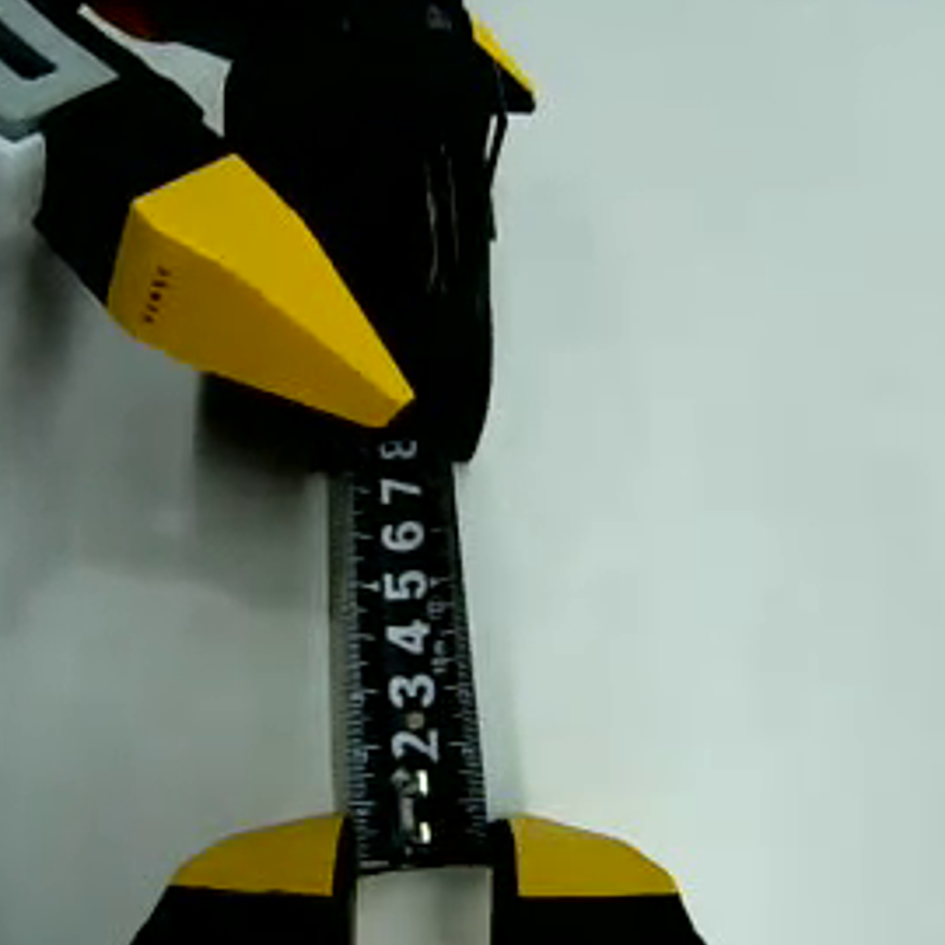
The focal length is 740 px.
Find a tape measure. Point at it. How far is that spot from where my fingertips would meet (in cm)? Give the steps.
Where the fingertips would meet: at (441, 788), depth ≈ 12.5 cm
Tape measure: at (411, 775), depth ≈ 11.1 cm
Ahead = object depth - fingertip depth = 11.1 - 12.5 = -1.4 cm
Right of the fingertips ≈ -0.5 cm
Down from the fingertips ≈ -1.0 cm
Straight-line distance = √(ahead² + right² + down²) = √((-1.4)² + (-0.5)² + (-1.0)²) = 1.8 cm
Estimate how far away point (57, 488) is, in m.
0.17
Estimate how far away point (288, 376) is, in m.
0.11
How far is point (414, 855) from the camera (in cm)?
10.6
